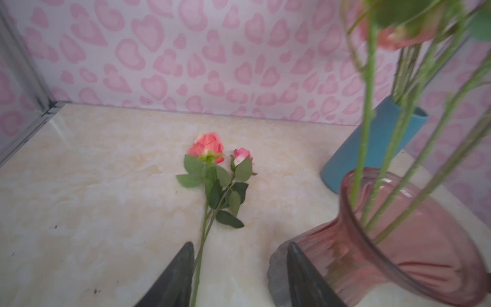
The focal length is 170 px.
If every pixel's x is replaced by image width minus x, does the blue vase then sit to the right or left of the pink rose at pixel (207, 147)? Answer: Left
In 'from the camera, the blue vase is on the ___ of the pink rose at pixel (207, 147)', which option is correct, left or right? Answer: Right
